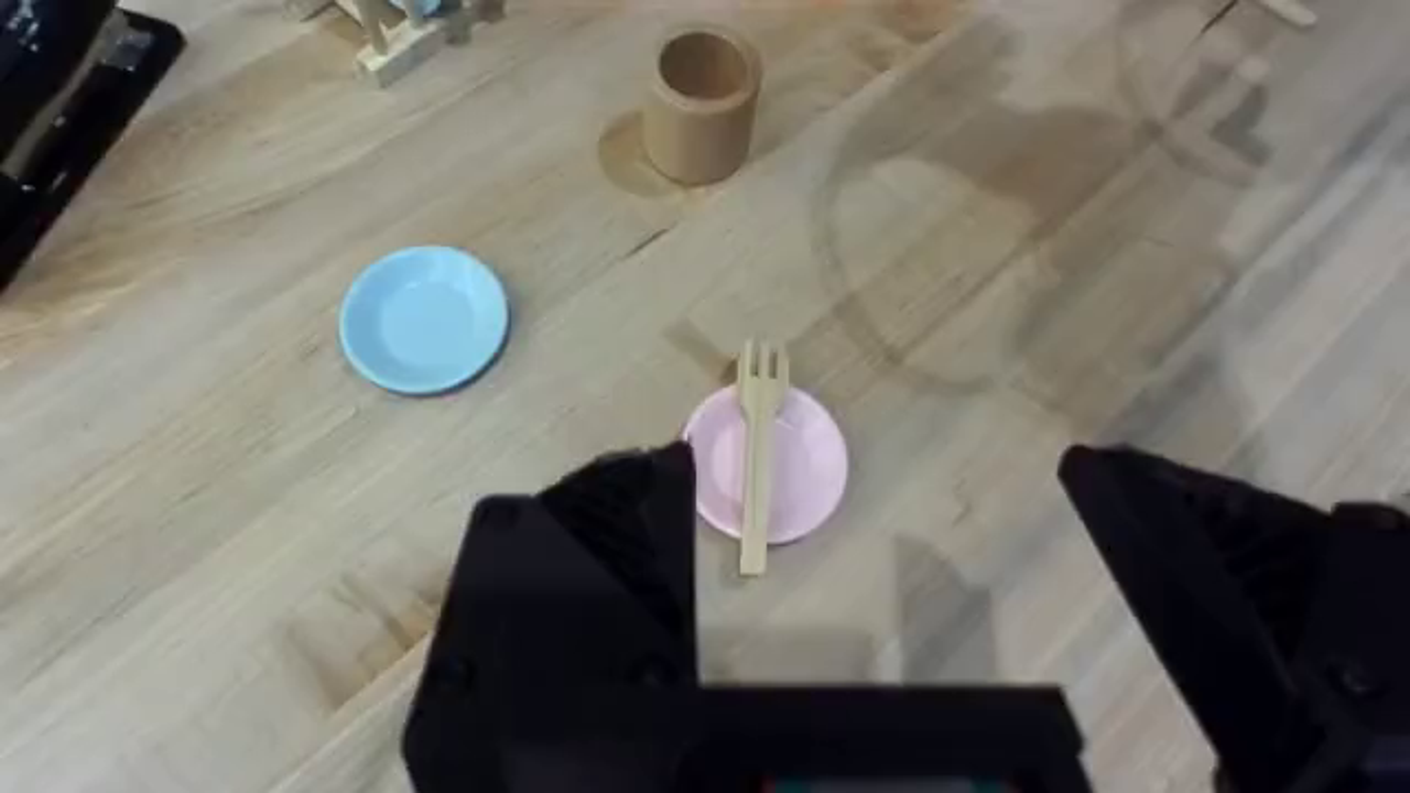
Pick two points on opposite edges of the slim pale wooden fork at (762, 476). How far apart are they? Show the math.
True span ≈ 11.0 cm
Endpoints: (762, 342), (762, 571)
Span in pixels = 571 - 342 = 229 px
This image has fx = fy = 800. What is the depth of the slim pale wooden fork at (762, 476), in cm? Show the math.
Depth = focal length · true span / span in pixels = 800 · 11.0 / 229 = 38.4 cm
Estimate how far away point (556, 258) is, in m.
0.42
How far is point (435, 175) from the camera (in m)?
0.43
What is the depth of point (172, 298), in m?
0.39
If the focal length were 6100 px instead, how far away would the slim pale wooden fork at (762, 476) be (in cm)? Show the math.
Depth = focal length · true span / span in pixels = 6100 · 11.0 / 229 = 293.0 cm
